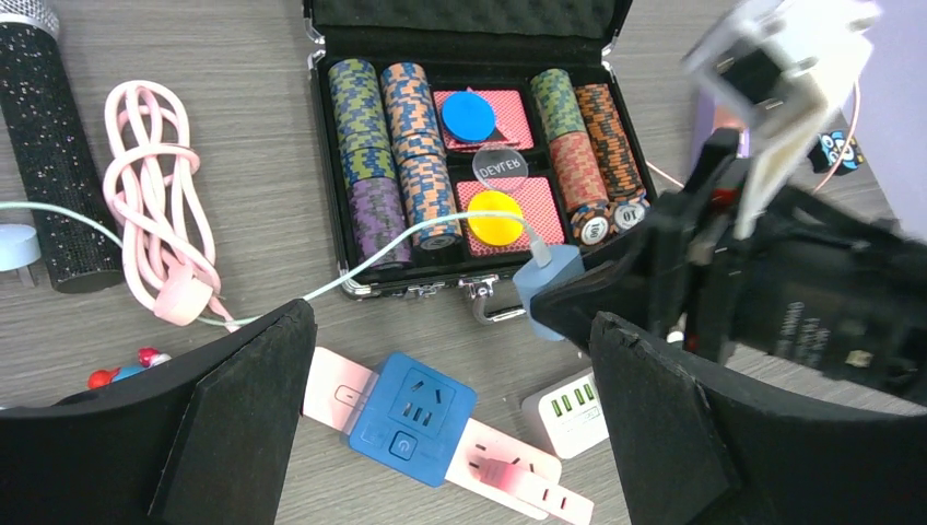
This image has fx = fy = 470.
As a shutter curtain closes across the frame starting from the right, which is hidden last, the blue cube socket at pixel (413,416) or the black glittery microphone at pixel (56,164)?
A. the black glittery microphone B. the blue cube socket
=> A. the black glittery microphone
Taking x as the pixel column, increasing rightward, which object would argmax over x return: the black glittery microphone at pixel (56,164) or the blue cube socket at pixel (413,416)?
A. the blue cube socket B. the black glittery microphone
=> A. the blue cube socket
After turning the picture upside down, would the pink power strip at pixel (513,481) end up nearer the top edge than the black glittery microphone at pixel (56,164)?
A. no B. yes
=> B. yes
